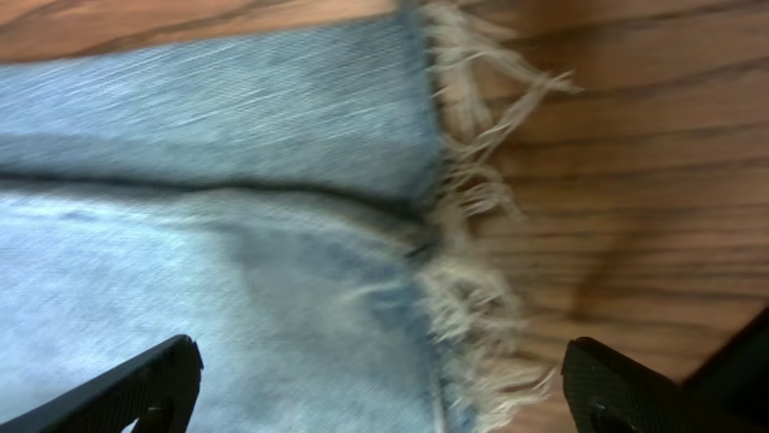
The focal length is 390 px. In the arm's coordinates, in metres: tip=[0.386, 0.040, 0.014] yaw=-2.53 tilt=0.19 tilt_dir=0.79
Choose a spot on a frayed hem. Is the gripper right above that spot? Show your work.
Frayed hem: at (459, 289)
Spot straight below the gripper: (394, 302)
Offset right in the picture ≈ 0.019 m
Offset up in the picture ≈ 0.008 m
Picture right, in the arm's axes = (cos(yaw), sin(yaw)) = (cos(-2.53), sin(-2.53)) = (-0.819, -0.574)
Picture up, in the arm's axes = (-sin(yaw), cos(yaw)) = (0.574, -0.819)
Move = offset right * picture right + offset up * picture up = 0.019 * (-0.819, -0.574) + 0.008 * (0.574, -0.819) = (-0.011, -0.017) m
Target = tip + move = (0.386, 0.040) + (-0.011, -0.017) = (0.375, 0.023) m
Length of the move = sqrt((-0.011)^2 + (-0.017)^2) = 0.02025 m
Lined up (within 0.02 m)? 0.02025 >= 0.02, so no
